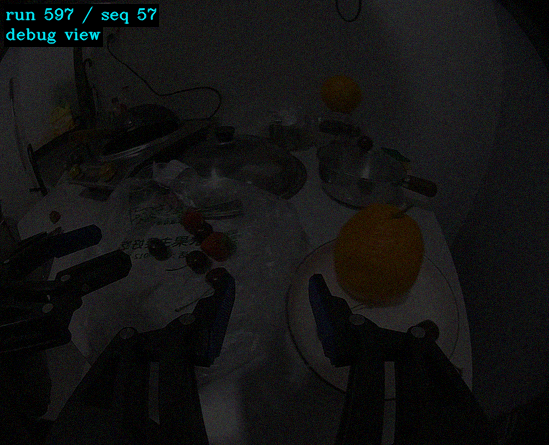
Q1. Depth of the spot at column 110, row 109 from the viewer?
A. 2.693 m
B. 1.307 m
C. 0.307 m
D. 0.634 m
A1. D

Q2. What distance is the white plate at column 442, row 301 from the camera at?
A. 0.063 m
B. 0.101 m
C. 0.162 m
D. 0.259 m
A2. C

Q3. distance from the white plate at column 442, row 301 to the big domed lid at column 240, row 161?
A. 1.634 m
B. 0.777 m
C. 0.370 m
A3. C

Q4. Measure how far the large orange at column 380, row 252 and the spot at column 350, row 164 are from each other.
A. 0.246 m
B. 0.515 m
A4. A

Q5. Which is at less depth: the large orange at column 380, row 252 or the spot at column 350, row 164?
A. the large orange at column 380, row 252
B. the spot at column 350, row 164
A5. A

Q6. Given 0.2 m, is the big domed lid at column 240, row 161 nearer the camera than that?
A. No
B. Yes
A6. A

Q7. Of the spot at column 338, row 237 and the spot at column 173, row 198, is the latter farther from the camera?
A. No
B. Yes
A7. B

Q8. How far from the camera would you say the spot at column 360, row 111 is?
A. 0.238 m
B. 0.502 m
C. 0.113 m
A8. B

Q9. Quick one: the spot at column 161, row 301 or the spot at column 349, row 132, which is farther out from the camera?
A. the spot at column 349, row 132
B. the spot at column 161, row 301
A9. A

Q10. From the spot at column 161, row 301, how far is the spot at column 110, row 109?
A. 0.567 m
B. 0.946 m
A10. B

